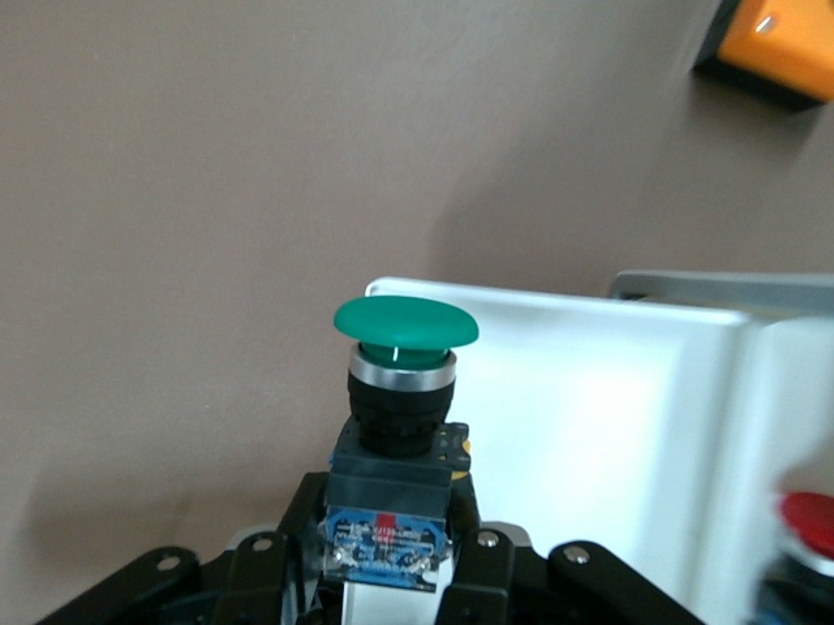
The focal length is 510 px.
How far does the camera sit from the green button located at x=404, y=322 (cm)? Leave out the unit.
13.3

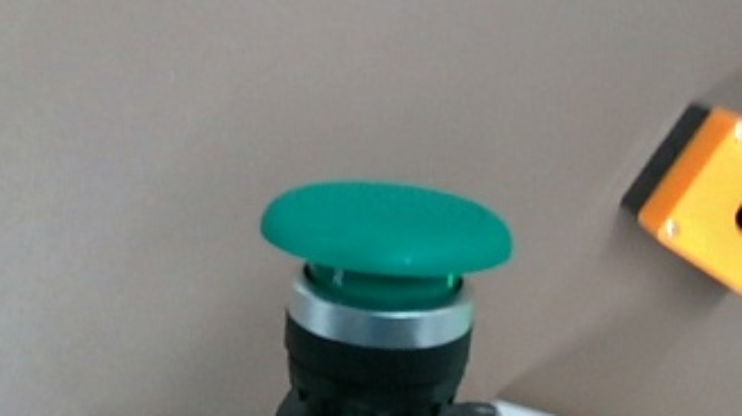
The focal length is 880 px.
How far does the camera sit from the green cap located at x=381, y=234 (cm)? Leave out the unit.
13.4

